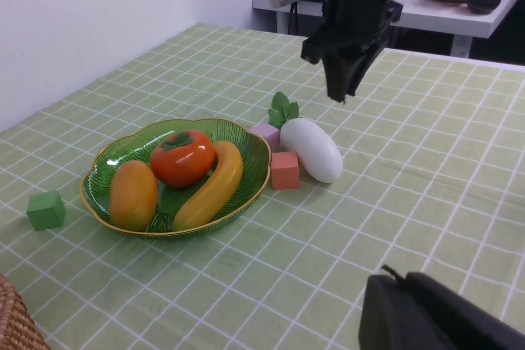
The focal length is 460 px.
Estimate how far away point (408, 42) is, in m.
1.061
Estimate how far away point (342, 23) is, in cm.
46.9
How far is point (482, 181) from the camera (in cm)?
55.1
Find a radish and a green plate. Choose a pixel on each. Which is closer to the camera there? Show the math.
Radish: at (307, 140), depth ≈ 58.2 cm
Green plate: at (132, 147), depth ≈ 65.1 cm
Compare the depths: 58.2 < 65.1
Answer: radish
